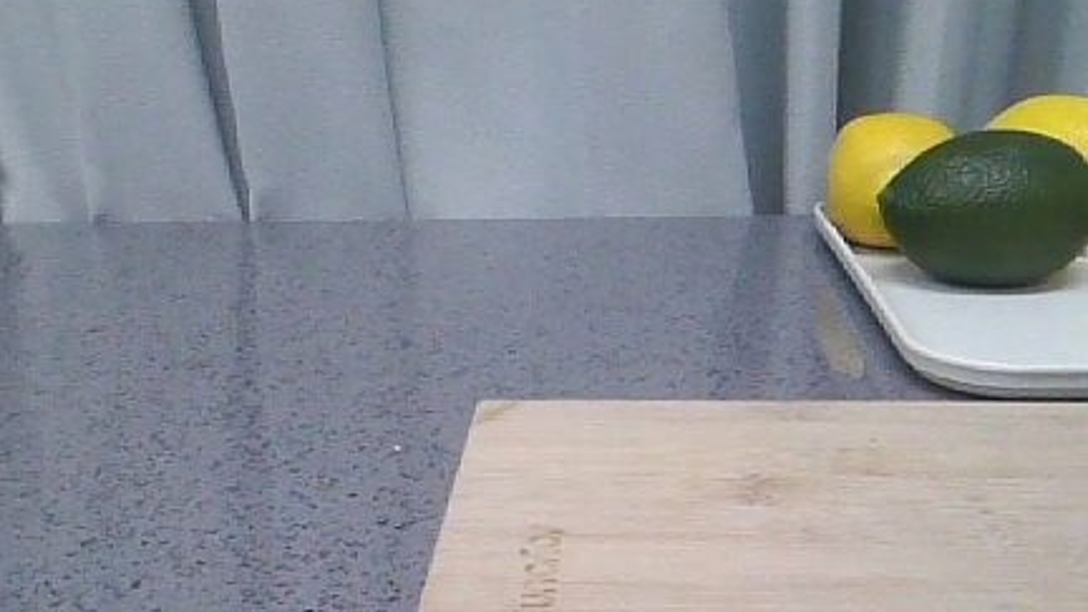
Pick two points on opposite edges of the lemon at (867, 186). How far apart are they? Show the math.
Actual size ≈ 5.9 cm
Edge pixels: (844, 233), (905, 114)
Size in the image = sqrt((905 - 844)^2 + (233 - 114)^2) = 134 px
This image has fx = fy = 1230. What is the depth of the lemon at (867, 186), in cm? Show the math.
Depth = focal length * actual size / size in the image = 1230 * 5.9 / 134 = 54.2 cm
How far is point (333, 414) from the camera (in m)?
0.419
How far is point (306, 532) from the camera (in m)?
0.338
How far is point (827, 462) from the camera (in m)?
0.334
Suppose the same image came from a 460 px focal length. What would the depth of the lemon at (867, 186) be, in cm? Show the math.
Depth = focal length * actual size / size in the image = 460 * 5.9 / 134 = 20.3 cm
